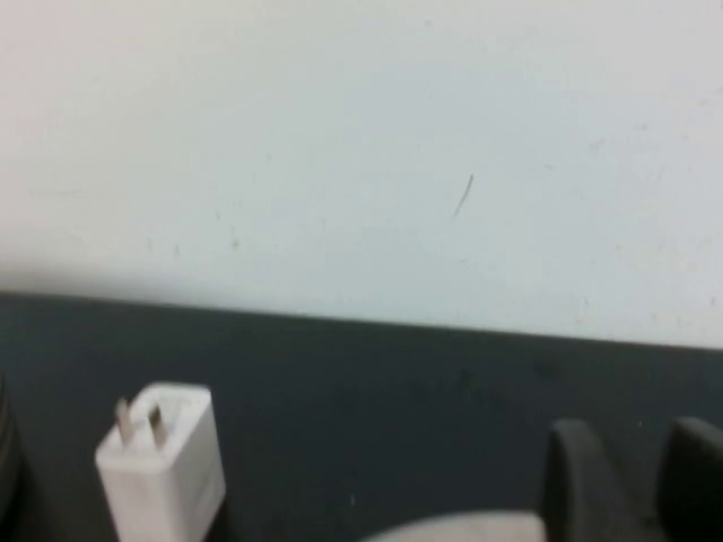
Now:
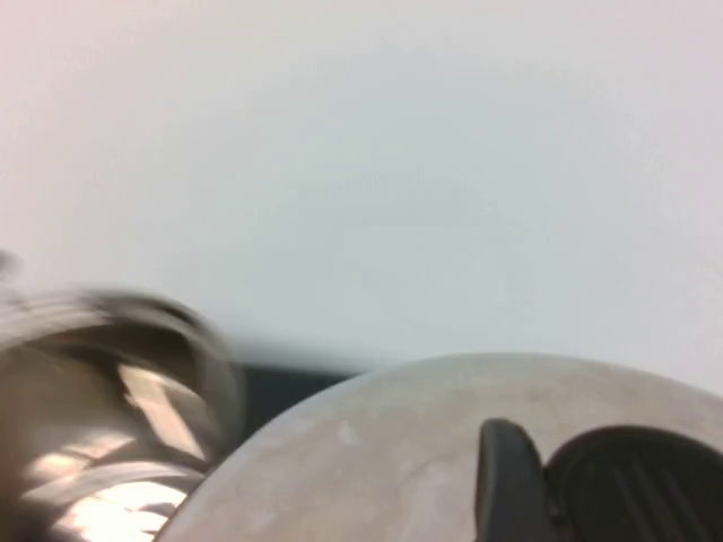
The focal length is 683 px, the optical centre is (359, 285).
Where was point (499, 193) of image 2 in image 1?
[331, 47]
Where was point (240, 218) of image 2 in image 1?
[22, 76]
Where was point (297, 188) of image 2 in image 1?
[94, 34]
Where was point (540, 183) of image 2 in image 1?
[376, 35]
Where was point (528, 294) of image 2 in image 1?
[360, 177]
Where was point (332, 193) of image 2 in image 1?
[137, 42]
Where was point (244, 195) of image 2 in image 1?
[28, 44]
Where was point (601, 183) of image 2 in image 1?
[441, 37]
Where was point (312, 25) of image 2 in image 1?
out of view
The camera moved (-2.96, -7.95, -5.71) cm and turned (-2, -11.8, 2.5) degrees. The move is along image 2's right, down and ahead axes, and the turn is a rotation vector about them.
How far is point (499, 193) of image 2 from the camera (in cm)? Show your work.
Same point in image 1: (331, 47)
Lens distortion: small
Corrected for the turn = (331, 47) rotated by (2, 11.8, -2.5) degrees = (462, 15)
Disparity in y = 15 − 193 = -178 px
Pixels from centre = 15 − 285 = -270 px
Depth = (focal length × move down − pixels from centre × move ahead) / disparity = (683 × (-7.95) − (-270) × (-5.71)) / (-178) = (-5429.85 − 1541.7) / (-178) = -6971.55 / (-178) = 39.2 cm
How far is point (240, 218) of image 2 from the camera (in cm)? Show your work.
Same point in image 1: (22, 76)
Lens distortion: small
Corrected for the turn = (22, 76) rotated by (2, 11.8, -2.5) degrees = (172, 78)
Disparity in y = 78 − 218 = -140 px
Pixels from centre = 78 − 285 = -207 px
Depth = (focal length × move down − pixels from centre × move ahead) / disparity = (683 × (-7.95) − (-207) × (-5.71)) / (-140) = (-5429.85 − 1181.97) / (-140) = -6611.82 / (-140) = 47.2 cm
